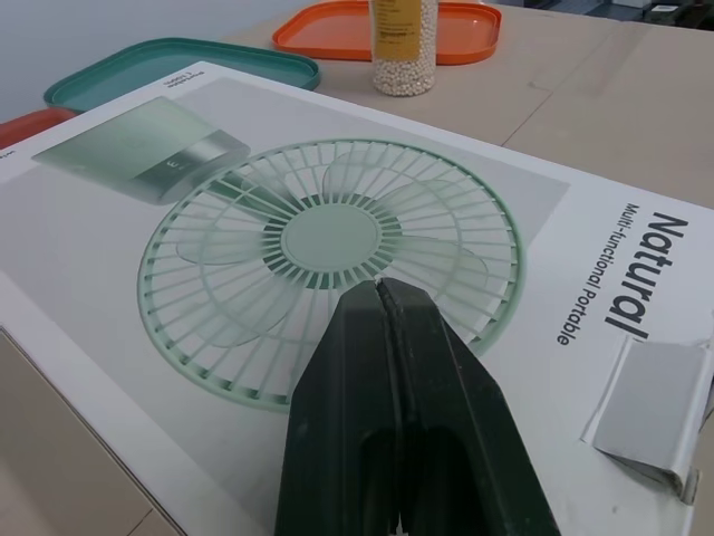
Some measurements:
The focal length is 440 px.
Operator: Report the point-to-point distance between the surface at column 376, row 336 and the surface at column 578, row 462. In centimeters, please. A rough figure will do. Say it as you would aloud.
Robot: Five centimetres
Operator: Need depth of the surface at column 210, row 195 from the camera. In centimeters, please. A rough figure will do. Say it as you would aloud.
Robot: Fifteen centimetres
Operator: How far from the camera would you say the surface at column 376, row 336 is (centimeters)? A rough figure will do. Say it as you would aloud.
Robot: Eight centimetres
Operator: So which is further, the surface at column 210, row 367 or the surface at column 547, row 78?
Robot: The surface at column 547, row 78
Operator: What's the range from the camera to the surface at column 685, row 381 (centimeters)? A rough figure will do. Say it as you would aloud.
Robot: Nine centimetres
